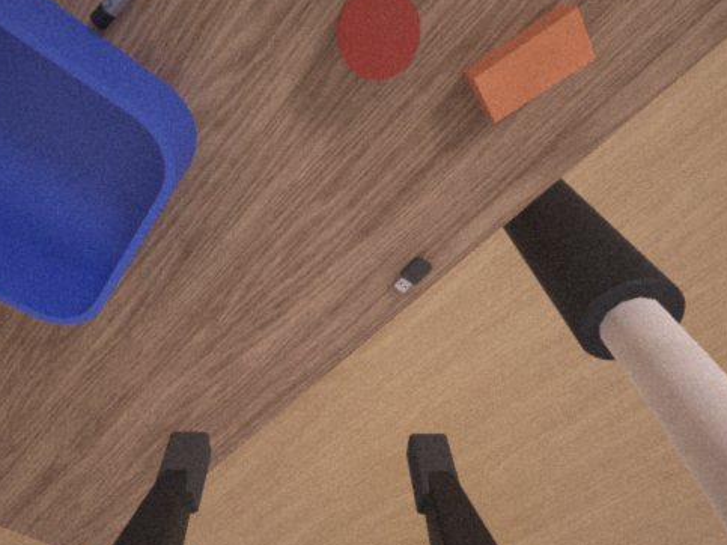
Question: Estimate the straight-line distance from the gripper tips to the bin at (2,137). (in centimetres) Tell me briefly.
Answer: Distance from the fingertips to the bin at (2,137): 36.1 cm.

Question: Along the direction of approach, how far does the spot at pixel (596,310) lie ahead of the tips in centimetres? Answer in a sentence.
Answer: Moving straight along its axis, the tool tip reaches the level of the spot at pixel (596,310) after 26.5 cm.

Question: How far is the fingertip position from the cylinder at (378,32) in centimetres? Answer in a sentence.
Answer: Measured from the fingertips, the cylinder at (378,32) is 26.0 cm away.

Question: Is the spot at pixel (629,8) rightward of where the gripper currently is?
Answer: yes

Question: How far must the arm move sideways so the gripper is aligned with the USB stick at (413,273) in centimetres? Answer in a sentence.
Answer: The horizontal offset in the image from the tool tip to the USB stick at (413,273) is 8.2 cm to the right.

